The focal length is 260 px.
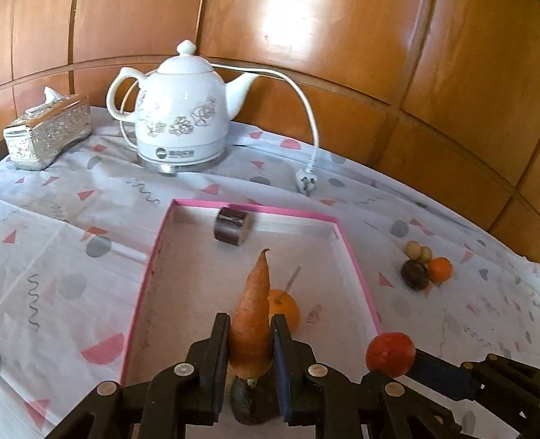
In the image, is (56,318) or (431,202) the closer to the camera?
(56,318)

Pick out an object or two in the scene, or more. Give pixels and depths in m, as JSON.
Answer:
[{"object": "carrot", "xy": [253, 317], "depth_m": 0.100}, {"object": "pink-rimmed tray", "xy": [152, 272], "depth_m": 0.188}]

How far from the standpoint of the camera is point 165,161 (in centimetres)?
34.8

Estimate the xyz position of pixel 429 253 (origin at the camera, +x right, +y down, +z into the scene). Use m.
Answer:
(0.238, 0.041, 0.322)

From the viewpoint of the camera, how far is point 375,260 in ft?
0.98

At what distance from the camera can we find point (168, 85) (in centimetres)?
29.2

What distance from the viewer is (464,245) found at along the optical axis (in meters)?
0.42

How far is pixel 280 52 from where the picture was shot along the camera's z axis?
390 mm

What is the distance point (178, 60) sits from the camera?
0.972ft

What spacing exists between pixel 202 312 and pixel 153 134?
259 mm

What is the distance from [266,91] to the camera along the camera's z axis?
439 mm

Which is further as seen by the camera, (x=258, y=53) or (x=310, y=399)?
(x=258, y=53)

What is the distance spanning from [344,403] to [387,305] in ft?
0.72

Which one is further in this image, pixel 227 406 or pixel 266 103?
pixel 266 103

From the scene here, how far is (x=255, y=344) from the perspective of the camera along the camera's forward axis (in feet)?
0.32

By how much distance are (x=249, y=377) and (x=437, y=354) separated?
0.785 ft

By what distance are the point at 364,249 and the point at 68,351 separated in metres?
0.33

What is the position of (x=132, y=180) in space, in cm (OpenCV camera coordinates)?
(-18.2, -5.7, 30.3)
